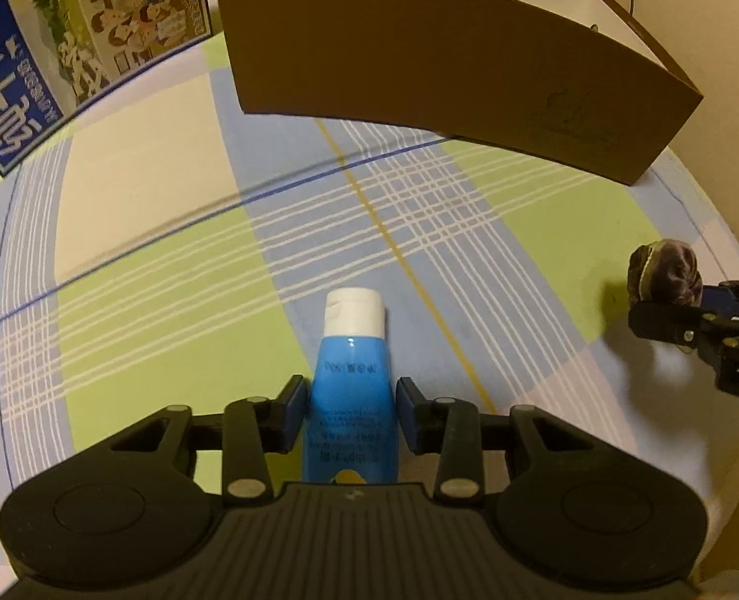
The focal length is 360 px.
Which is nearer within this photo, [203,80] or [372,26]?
[372,26]

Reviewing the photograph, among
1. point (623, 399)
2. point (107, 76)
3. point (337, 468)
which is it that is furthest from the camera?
point (107, 76)

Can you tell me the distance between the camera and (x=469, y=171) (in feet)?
0.787

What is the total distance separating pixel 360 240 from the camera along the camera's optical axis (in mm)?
209

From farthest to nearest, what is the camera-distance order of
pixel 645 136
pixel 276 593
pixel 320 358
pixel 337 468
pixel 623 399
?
pixel 645 136, pixel 623 399, pixel 320 358, pixel 337 468, pixel 276 593

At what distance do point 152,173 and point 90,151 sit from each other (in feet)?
0.294

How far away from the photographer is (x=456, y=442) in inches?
3.18

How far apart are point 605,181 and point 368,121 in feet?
0.678

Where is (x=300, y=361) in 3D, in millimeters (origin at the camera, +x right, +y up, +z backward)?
(-34, -31, -178)

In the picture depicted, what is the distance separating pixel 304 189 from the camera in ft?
0.726

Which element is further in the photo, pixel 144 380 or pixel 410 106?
pixel 410 106

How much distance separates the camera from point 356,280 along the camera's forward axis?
0.198m

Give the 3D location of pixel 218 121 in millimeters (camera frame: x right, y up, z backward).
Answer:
(-117, 140, -242)

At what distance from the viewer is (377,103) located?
231 millimetres

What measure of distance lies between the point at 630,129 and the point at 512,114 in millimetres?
99

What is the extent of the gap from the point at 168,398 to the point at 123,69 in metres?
0.331

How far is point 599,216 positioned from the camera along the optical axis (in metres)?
0.235

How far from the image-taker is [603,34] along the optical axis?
14.0 cm

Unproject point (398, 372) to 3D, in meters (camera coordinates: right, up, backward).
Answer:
(0.015, -0.036, -0.178)

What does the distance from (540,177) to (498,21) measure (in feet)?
0.411

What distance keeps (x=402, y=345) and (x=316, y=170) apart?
12.8 centimetres

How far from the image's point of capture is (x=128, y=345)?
0.172 m
